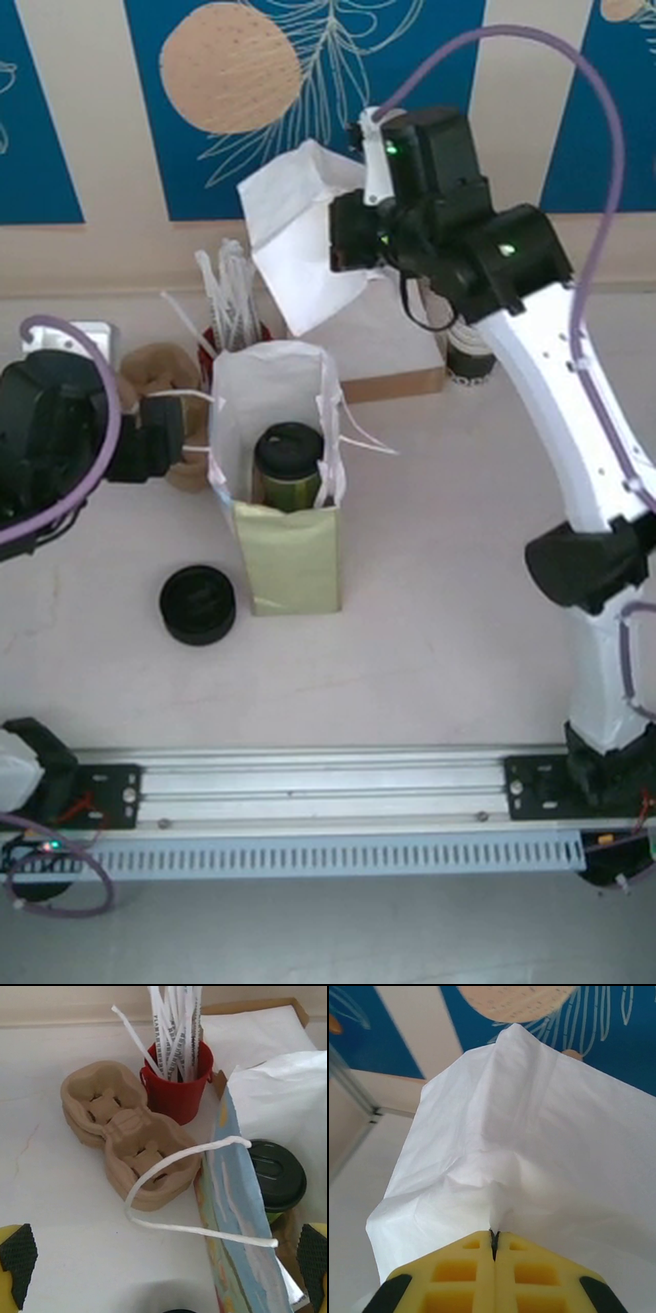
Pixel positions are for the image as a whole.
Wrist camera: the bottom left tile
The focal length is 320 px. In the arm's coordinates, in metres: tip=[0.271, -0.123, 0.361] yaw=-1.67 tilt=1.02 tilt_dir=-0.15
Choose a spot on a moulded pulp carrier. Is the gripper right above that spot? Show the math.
Moulded pulp carrier: pixel (119, 1130)
Where the gripper would land: (141, 1303)
Gap right in the picture ≈ -0.036 m
Gap up in the picture ≈ 0.188 m
Picture right, in the arm's axes = (cos(yaw), sin(yaw)) = (cos(-1.67), sin(-1.67)) = (-0.099, -0.995)
Picture up, in the arm's axes = (-sin(yaw), cos(yaw)) = (0.995, -0.099)
Move = gap right · picture right + gap up · picture up = -0.036 · (-0.099, -0.995) + 0.188 · (0.995, -0.099) = (0.191, 0.017) m
Goal = tip + move = (0.271, -0.123) + (0.191, 0.017) = (0.462, -0.106) m
Length of the move = √(0.191² + 0.017²) = 0.192 m
Lined up (within 0.02 m)? 0.192 ≥ 0.02, so no
